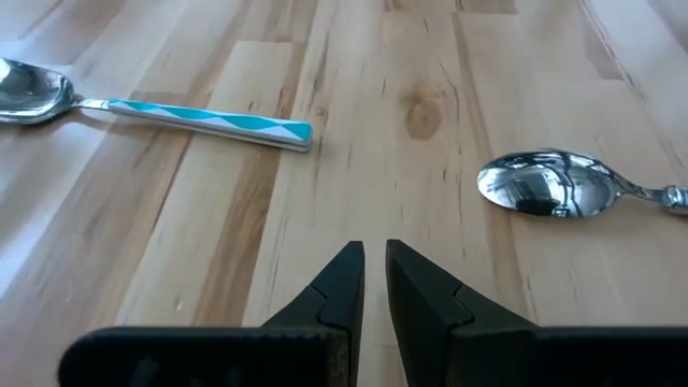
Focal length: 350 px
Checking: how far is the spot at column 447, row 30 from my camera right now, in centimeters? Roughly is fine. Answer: 21
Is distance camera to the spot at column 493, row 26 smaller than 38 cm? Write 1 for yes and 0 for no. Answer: 1
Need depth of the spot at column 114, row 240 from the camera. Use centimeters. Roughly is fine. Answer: 14
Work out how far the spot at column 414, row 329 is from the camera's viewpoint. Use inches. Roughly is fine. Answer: 3
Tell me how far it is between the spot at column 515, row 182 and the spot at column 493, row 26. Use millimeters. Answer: 127
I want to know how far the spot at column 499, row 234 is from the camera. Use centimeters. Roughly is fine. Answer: 14
